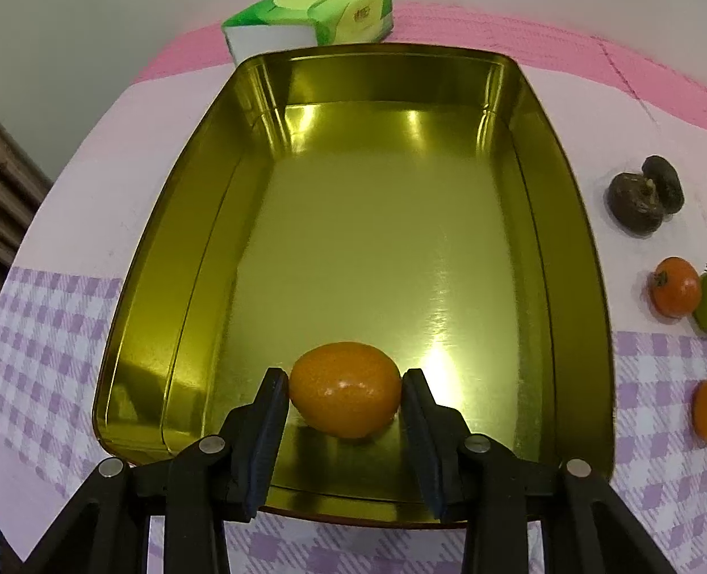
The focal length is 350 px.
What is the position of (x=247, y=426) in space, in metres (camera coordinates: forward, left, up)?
(0.084, 0.028, -0.037)

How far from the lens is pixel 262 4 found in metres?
0.21

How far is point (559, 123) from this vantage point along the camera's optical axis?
205 millimetres

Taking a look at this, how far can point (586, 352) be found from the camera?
103 mm

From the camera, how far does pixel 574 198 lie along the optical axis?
11.6 cm

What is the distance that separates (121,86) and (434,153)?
60.3 cm

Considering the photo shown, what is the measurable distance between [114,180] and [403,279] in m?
0.24

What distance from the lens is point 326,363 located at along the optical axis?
0.11m

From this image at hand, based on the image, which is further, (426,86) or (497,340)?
(426,86)

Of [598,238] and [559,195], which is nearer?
[559,195]

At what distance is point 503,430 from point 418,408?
0.195 feet

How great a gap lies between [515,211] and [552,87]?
16.2 cm

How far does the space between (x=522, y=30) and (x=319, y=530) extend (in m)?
0.46

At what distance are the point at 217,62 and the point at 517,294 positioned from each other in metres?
0.35

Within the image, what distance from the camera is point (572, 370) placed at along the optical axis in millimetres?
114

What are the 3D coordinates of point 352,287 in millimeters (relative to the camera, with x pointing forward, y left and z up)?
(162, 0, 0)

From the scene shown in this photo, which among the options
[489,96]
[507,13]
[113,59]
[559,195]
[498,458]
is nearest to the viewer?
[498,458]

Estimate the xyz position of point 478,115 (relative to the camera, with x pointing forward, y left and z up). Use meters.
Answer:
(0.207, -0.085, 0.116)

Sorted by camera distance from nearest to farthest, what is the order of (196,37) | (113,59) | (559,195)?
(559,195) < (196,37) < (113,59)

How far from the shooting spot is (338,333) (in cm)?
15.3

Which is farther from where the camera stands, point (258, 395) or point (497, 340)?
point (497, 340)

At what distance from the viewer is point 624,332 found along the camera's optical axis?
0.446 feet

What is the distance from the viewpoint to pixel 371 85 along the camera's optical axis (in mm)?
206
